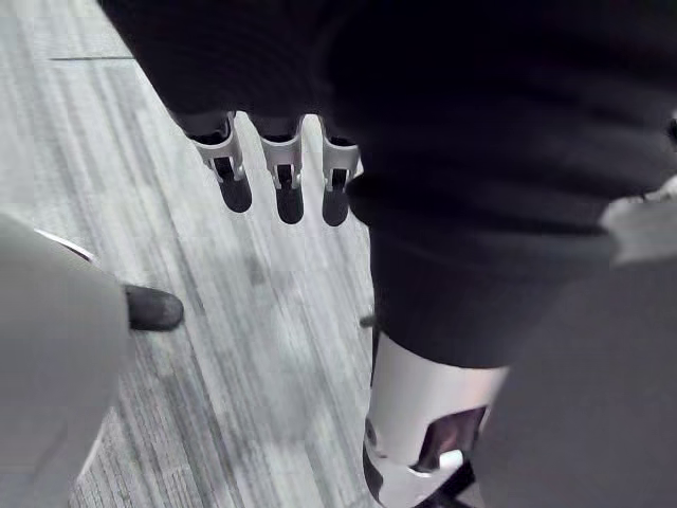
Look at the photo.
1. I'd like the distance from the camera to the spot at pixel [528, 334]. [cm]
7.0 cm.
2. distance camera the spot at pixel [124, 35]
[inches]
2.7 in.
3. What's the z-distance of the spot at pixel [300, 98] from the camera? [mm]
66 mm.
